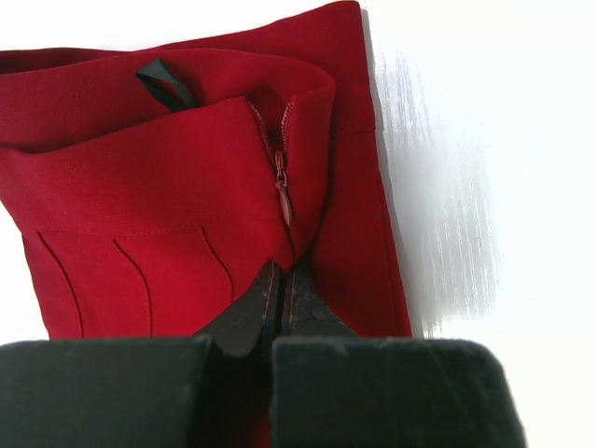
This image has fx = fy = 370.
> Estimate the distance between the camera and the spot at pixel [249, 69].
approximately 0.128 m
> camera to the spot at pixel [566, 348] longer than camera to the spot at pixel [104, 119]? Reply YES or NO.
NO
> What's the spatial distance between the spot at pixel [249, 69] and the spot at pixel [566, 348]?
approximately 0.142 m
> How much farther off is the spot at pixel [131, 66] than the spot at pixel [505, 196]?
approximately 0.026 m
> I'd like to know the distance between the spot at pixel [224, 56] and the spot at pixel [131, 66].
approximately 0.042 m
